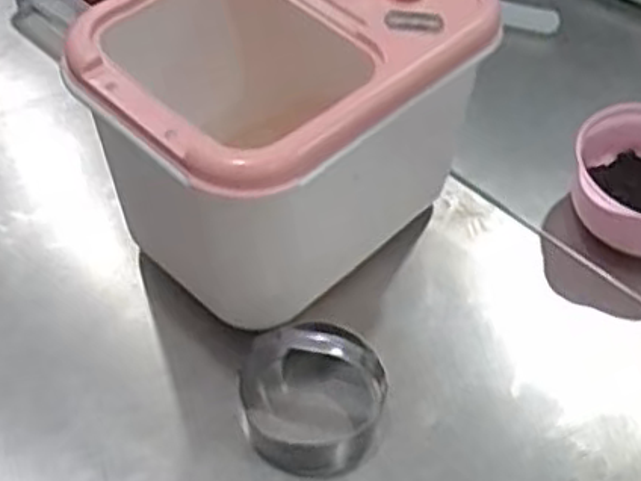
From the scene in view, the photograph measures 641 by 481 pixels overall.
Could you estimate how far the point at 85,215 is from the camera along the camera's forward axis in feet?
2.579

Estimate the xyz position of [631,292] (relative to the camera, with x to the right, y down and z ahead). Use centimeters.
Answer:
(26.8, 4.5, 75.9)

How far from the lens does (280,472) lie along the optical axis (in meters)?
0.647

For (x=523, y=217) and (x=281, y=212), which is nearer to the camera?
(x=281, y=212)

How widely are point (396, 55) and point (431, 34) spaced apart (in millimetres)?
34

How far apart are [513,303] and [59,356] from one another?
0.363 metres

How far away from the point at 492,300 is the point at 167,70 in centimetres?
32.1

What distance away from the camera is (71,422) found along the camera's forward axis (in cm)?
66.9

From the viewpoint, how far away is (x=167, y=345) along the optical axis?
708 millimetres

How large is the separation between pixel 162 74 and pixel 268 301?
19.5 cm

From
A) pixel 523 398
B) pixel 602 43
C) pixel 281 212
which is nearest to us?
pixel 281 212

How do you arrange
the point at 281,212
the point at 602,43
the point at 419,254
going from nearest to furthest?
the point at 281,212, the point at 419,254, the point at 602,43

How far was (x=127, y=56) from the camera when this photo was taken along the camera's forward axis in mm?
672

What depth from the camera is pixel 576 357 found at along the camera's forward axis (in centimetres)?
71.4

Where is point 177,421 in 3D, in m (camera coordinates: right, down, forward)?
(-0.103, 0.131, 0.669)

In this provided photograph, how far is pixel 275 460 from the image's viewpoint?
648 mm

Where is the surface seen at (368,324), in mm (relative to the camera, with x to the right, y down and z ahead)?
(39, 68, 734)

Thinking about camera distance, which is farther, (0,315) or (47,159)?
(47,159)

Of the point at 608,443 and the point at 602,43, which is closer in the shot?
the point at 608,443

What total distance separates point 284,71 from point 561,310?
12.02 inches

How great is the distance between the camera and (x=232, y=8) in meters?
0.660

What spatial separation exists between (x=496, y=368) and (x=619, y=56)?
1.344 feet

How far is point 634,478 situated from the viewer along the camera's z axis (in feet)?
2.121
